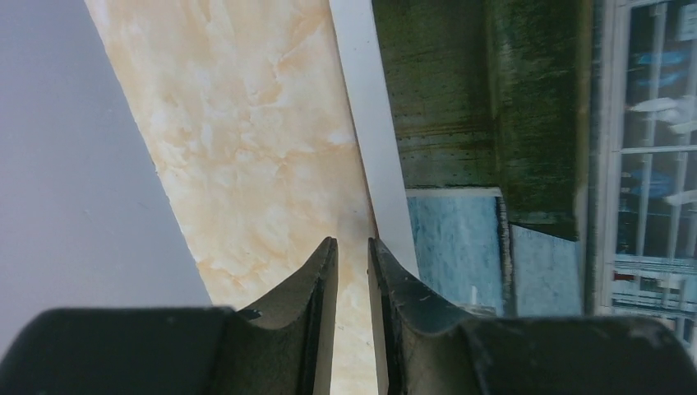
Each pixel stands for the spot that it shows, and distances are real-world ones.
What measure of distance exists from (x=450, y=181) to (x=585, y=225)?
0.143 ft

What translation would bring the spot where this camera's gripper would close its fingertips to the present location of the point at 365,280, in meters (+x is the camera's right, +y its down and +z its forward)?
(0.005, 0.019, 0.016)

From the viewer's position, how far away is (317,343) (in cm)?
6.7

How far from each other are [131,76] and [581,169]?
21.1 centimetres

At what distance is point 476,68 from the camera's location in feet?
0.34

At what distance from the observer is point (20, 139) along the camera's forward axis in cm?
19.6

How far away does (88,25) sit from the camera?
0.617 feet

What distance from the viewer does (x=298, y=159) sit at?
155 mm

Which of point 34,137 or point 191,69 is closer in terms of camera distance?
point 191,69

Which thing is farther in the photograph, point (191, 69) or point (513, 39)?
point (191, 69)

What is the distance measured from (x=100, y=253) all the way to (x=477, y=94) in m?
0.25

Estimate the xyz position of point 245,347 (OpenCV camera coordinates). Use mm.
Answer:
(-11, 15, 36)

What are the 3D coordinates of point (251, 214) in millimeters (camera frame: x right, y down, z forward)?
(-53, 9, 185)

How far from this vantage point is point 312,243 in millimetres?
172

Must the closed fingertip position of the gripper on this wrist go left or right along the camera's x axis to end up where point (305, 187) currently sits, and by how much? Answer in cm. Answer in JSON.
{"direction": "left", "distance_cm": 2.2}

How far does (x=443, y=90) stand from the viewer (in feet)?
0.37

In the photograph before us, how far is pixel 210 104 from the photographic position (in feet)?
0.55

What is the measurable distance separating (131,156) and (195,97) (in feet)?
0.31

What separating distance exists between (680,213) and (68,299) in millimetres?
299

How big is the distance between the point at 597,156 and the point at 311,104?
3.87 inches

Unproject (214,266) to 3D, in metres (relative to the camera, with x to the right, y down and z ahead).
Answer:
(-0.088, 0.043, 0.223)

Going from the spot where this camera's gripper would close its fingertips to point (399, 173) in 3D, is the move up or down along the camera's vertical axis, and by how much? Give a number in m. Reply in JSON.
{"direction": "up", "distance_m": 0.028}

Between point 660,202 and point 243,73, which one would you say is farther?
point 243,73

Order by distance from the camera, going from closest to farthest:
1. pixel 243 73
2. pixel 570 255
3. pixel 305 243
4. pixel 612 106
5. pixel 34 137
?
pixel 612 106
pixel 570 255
pixel 243 73
pixel 305 243
pixel 34 137

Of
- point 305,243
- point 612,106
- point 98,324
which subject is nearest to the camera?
point 98,324

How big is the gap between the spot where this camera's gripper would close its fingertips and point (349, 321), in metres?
0.06

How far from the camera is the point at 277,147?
0.16 metres
